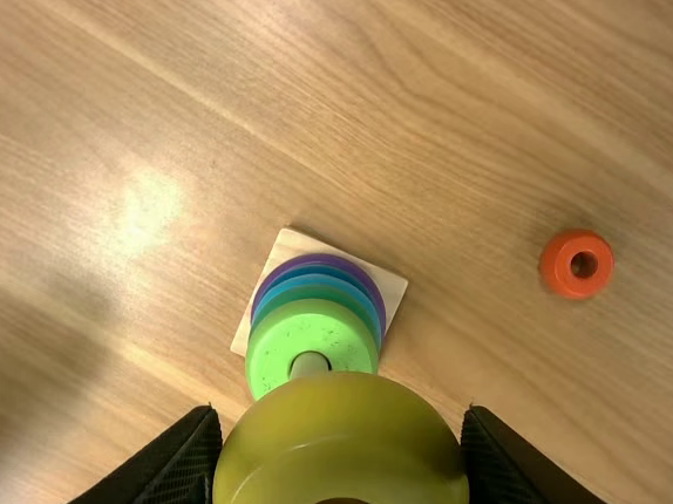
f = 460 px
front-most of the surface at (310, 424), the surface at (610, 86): the surface at (310, 424)
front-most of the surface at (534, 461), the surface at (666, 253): the surface at (534, 461)
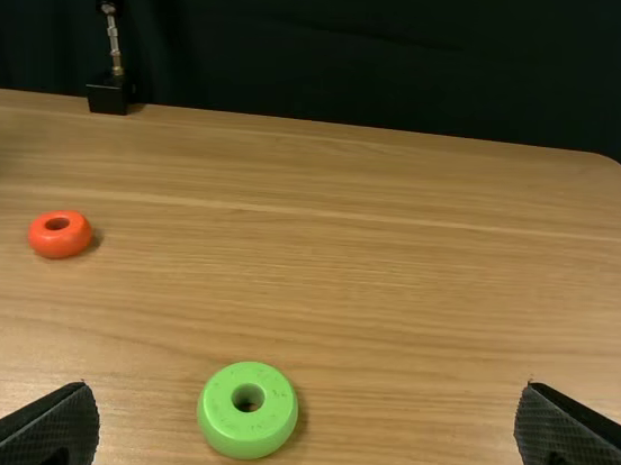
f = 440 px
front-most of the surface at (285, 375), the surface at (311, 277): the surface at (285, 375)
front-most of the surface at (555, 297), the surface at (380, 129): the surface at (555, 297)
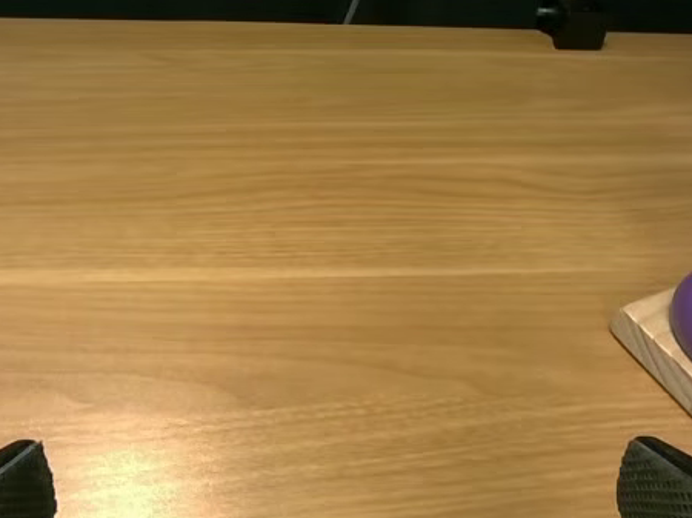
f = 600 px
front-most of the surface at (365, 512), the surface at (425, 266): the surface at (365, 512)
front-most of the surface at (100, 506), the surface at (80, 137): the surface at (100, 506)
